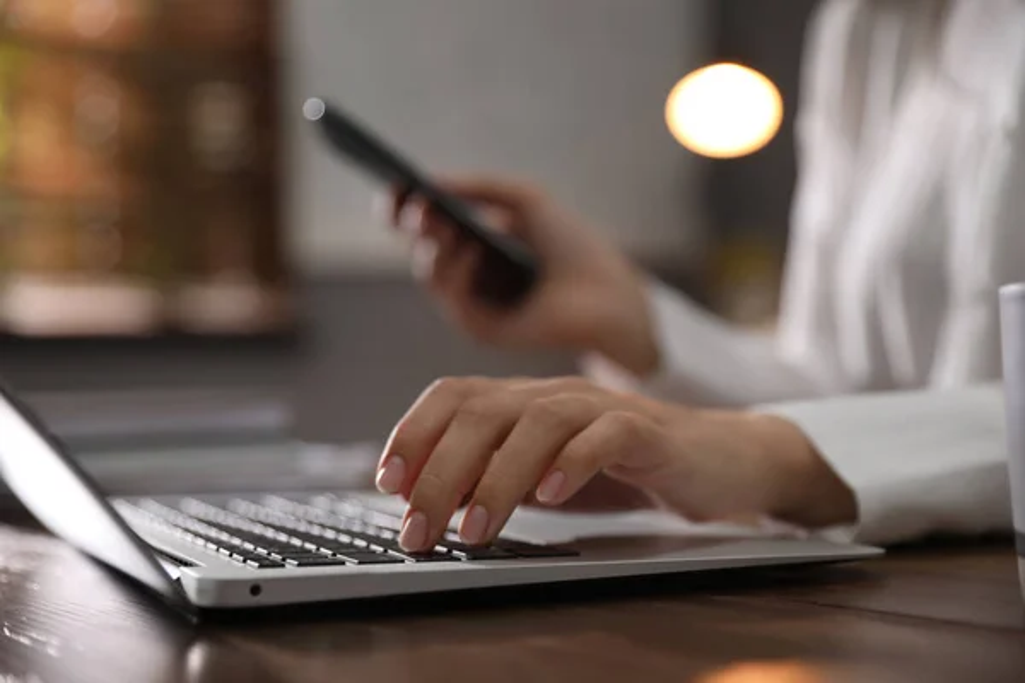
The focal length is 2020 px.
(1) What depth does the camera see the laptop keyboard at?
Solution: 624 mm
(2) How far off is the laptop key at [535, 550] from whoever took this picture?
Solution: 592 mm
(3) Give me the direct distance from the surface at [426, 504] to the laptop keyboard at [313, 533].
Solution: 60 mm
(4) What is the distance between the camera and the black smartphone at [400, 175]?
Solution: 938 mm
